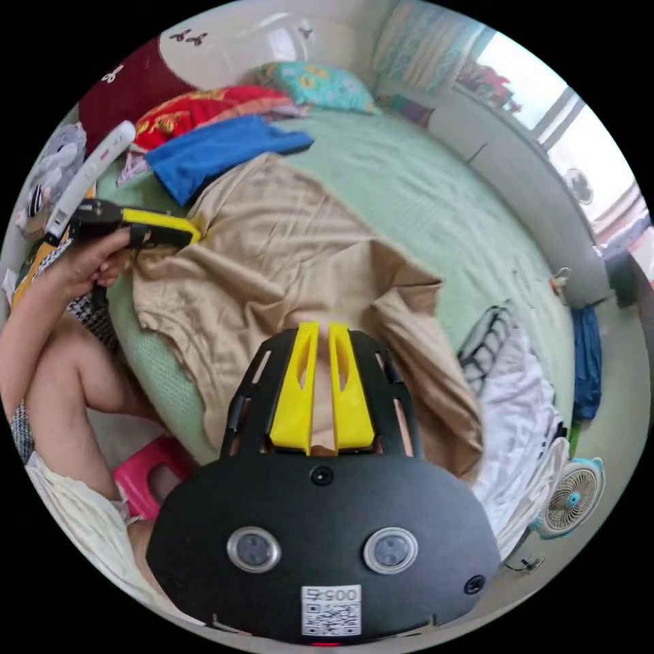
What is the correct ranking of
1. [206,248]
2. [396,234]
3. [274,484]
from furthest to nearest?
1. [396,234]
2. [206,248]
3. [274,484]

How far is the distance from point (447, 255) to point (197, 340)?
364 millimetres

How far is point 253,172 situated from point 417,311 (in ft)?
0.950

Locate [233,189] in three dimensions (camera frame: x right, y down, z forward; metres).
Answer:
(-0.127, -0.188, 0.194)

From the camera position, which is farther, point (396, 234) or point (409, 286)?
point (396, 234)

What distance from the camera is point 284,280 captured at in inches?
7.62

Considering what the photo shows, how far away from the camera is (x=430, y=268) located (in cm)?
24.6

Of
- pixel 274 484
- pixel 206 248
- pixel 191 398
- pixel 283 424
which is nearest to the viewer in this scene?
pixel 274 484

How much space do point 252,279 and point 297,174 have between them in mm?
181

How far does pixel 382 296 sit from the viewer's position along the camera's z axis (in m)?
0.195

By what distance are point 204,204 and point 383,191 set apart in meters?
0.283

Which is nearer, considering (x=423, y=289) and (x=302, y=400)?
(x=302, y=400)

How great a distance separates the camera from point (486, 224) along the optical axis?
38.3 centimetres

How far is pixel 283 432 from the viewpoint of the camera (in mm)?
61

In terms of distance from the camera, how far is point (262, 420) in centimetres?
6.3

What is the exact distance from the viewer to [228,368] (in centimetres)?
16.4

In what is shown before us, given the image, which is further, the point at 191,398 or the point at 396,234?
the point at 396,234

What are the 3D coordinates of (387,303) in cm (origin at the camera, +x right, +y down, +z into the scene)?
(6.1, -2.8, 18.9)

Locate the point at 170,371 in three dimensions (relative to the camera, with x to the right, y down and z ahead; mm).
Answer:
(-165, 42, 156)

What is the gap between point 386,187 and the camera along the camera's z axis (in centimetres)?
27.9

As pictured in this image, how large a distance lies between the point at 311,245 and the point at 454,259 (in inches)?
9.31

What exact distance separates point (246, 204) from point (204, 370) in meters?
0.203

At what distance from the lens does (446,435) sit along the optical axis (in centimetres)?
15.4
